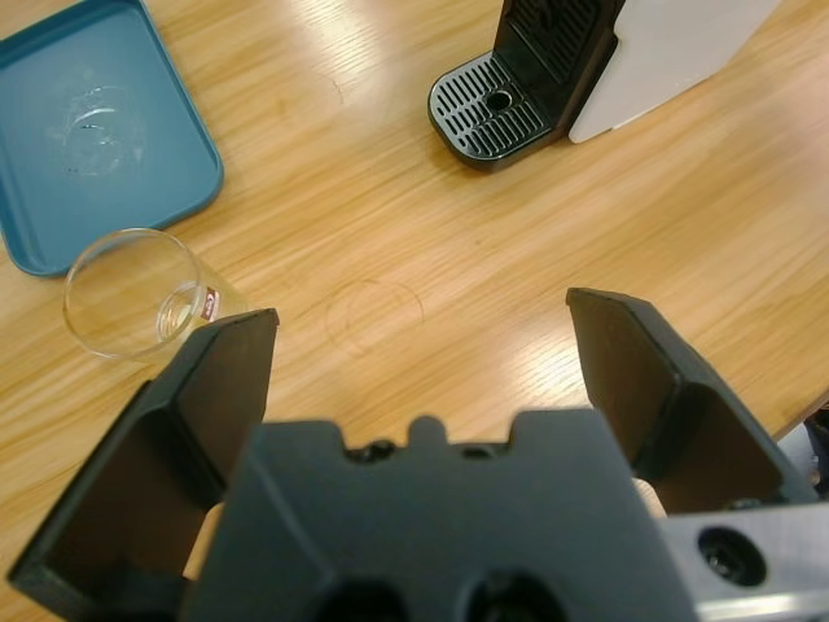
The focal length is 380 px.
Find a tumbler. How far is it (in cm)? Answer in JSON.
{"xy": [134, 293], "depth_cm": 29.0}
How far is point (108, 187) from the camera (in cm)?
30.2
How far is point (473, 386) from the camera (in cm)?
28.7
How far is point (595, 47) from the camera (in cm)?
23.0
